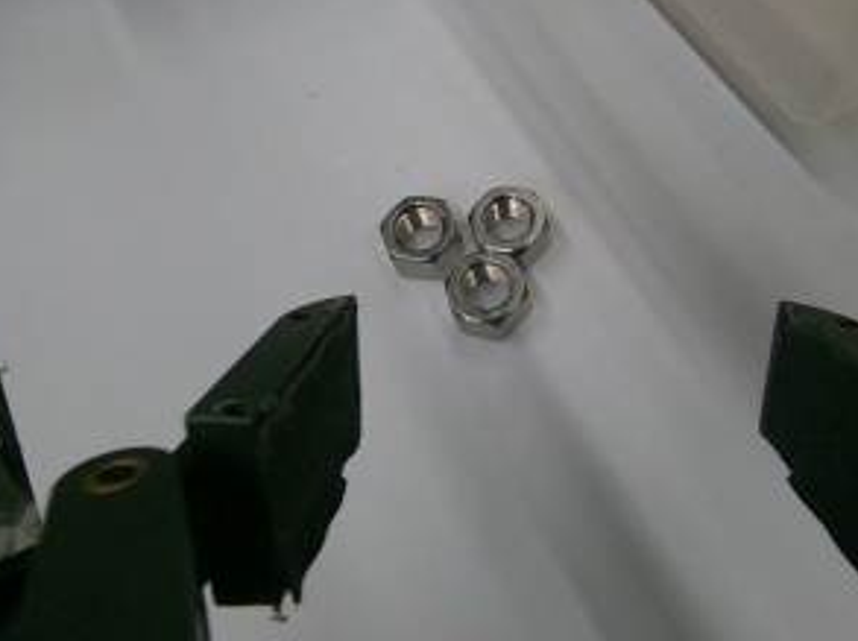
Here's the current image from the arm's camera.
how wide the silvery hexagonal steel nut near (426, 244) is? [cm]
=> 2.2 cm.
